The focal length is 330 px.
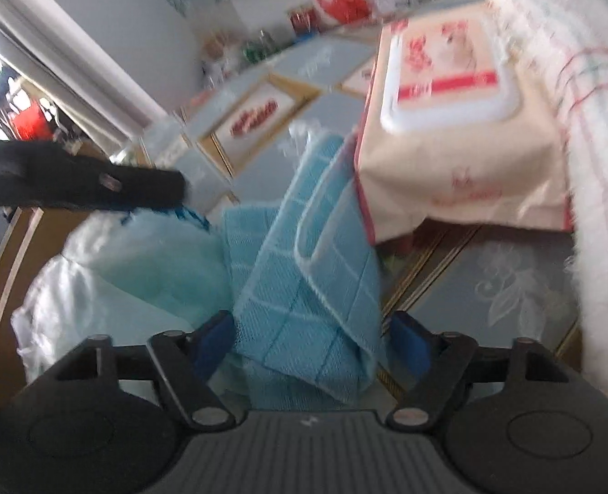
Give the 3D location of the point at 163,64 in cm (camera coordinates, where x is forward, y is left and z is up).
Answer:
(156.6, 77.3, 99.3)

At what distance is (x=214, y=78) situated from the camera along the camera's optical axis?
1.62m

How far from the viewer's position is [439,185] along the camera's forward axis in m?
0.14

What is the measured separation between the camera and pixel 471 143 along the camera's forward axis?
0.13 m

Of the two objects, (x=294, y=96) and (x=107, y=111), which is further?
(x=107, y=111)

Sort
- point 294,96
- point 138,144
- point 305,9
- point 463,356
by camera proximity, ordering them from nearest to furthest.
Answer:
1. point 463,356
2. point 294,96
3. point 138,144
4. point 305,9

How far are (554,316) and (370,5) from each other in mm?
1604

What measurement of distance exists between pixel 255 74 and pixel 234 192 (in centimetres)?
21.1

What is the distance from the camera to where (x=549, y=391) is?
55mm

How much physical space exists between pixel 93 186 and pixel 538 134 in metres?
0.18

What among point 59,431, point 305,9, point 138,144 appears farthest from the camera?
point 305,9

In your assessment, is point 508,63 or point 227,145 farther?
point 227,145

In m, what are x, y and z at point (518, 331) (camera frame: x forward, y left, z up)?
(0.122, -0.091, -0.036)

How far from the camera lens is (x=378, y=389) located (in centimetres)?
13.2

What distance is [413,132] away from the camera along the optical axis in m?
0.14

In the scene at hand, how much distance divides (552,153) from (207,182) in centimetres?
28.5

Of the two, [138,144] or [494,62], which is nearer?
[494,62]

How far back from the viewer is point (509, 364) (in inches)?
2.76

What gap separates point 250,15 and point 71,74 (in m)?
0.96

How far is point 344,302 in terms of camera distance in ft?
0.41

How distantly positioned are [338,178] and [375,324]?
66 millimetres

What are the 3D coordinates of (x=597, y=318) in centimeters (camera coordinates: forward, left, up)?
(9.6, -11.7, -2.9)

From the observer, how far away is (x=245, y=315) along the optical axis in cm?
12.8
